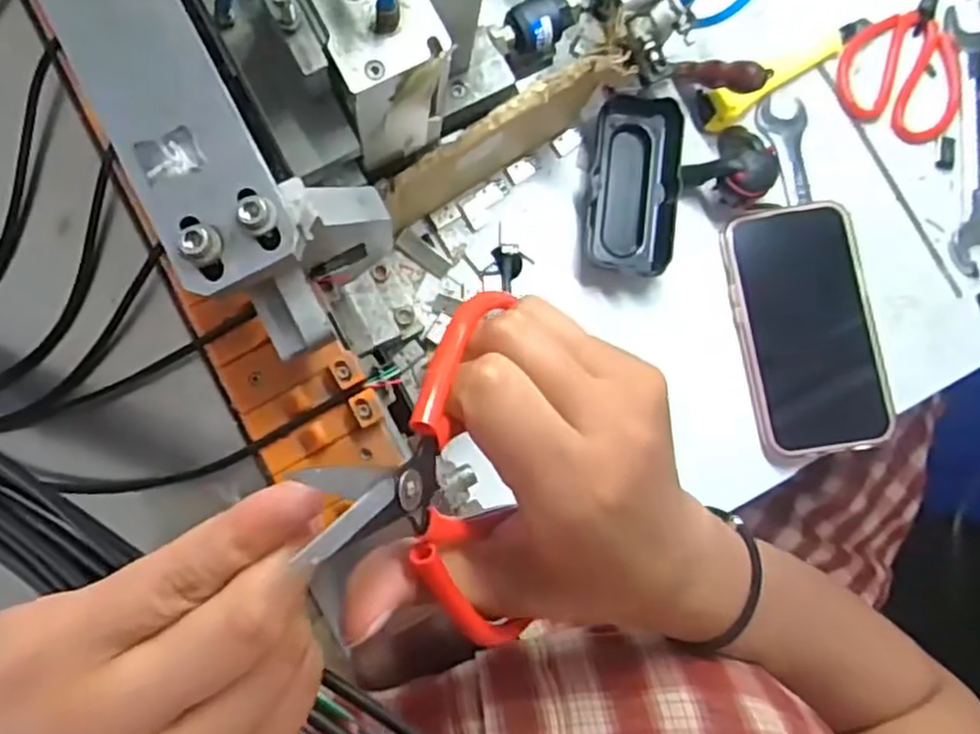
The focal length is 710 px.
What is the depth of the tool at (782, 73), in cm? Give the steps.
Edge pixels: (695, 101), (869, 23)
Real span parallel to the image plane ~ 12.3 cm
Apparent span = sqrt((869 - 695)**2 + (101 - 23)**2) = 191 px
Distance = focal length * real span / apparent span = 710 * 12.3 / 191 = 45.7 cm
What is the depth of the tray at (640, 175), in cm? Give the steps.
Edge pixels: (641, 96), (626, 272)
Real span parallel to the image plane ~ 10.9 cm
Apparent span = sqrt((641 - 626)**2 + (272 - 96)**2) = 177 px
Distance = focal length * real span / apparent span = 710 * 10.9 / 177 = 43.7 cm
